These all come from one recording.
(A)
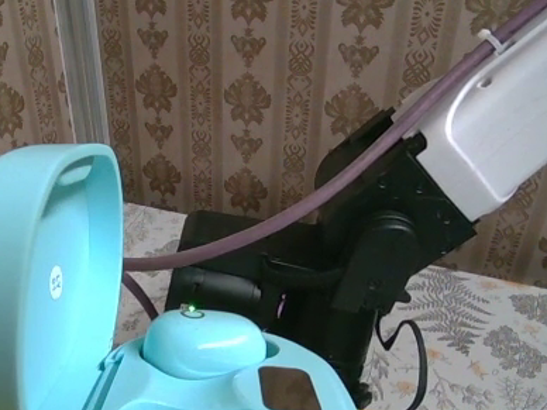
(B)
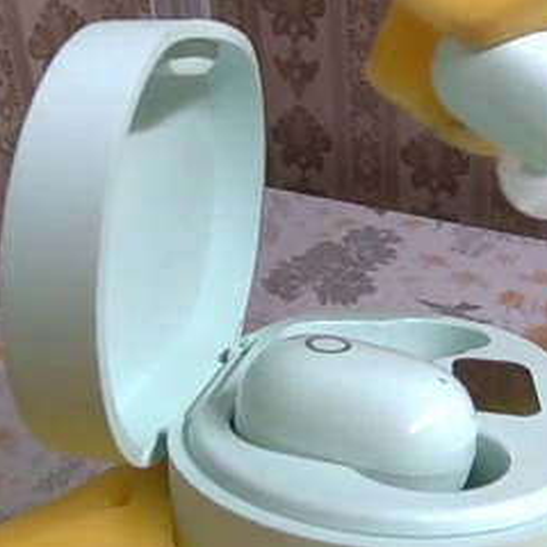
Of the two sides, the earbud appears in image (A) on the left.
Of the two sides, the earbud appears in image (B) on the right.
